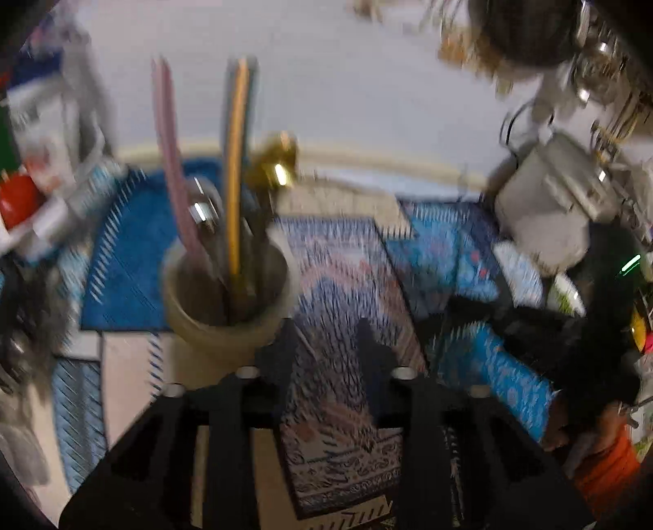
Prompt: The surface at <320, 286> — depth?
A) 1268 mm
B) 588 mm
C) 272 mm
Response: C

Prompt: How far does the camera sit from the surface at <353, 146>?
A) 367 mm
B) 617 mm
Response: A

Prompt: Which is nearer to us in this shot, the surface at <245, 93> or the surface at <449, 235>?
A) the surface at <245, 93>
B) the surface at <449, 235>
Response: A

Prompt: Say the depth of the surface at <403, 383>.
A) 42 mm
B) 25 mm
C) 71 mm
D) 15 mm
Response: C

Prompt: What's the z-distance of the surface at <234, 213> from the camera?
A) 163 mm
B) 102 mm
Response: A

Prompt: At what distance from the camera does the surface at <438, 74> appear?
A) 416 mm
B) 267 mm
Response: B

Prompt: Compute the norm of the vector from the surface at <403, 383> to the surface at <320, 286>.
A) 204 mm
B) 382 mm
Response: A

